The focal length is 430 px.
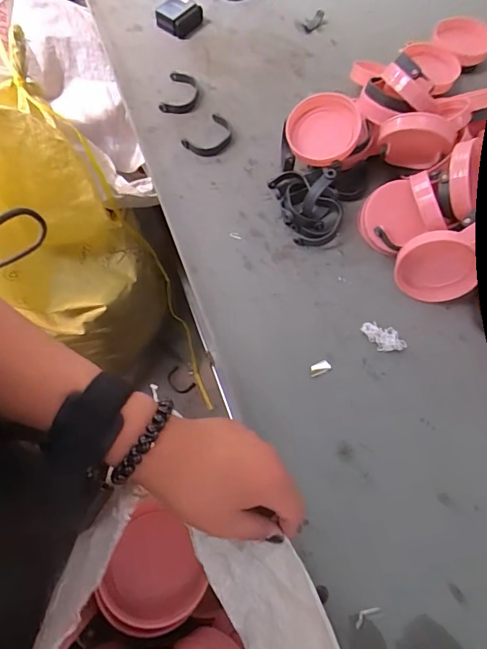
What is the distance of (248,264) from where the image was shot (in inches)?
22.90

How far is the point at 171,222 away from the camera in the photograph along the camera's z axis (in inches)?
23.76

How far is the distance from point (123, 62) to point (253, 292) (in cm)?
47.7

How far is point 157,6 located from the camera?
0.759 m

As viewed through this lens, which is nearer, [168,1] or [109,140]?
[168,1]

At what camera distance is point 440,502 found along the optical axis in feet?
1.538

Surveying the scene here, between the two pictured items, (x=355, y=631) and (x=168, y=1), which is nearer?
(x=355, y=631)

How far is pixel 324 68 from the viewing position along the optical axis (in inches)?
28.26

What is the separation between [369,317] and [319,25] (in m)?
0.532

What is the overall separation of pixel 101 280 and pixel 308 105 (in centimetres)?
54.9

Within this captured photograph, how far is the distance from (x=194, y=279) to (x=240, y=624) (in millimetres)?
388

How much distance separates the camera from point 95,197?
2.731ft

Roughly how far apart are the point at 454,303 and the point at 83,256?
730 millimetres

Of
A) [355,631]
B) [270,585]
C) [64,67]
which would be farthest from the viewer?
[64,67]

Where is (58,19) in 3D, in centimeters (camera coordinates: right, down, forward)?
(-35.7, -58.8, 83.4)

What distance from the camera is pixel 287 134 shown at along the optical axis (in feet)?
1.951

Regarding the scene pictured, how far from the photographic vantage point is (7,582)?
10.53 inches

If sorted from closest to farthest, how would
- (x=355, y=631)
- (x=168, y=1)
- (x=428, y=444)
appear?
(x=355, y=631) → (x=428, y=444) → (x=168, y=1)

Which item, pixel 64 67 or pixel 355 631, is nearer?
pixel 355 631

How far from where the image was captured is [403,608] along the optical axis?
428 mm

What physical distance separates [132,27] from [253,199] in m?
0.424

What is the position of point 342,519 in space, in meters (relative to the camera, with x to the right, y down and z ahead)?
(0.107, 0.210, 0.465)

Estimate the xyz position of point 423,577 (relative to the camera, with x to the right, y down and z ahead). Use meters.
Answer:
(0.184, 0.257, 0.440)
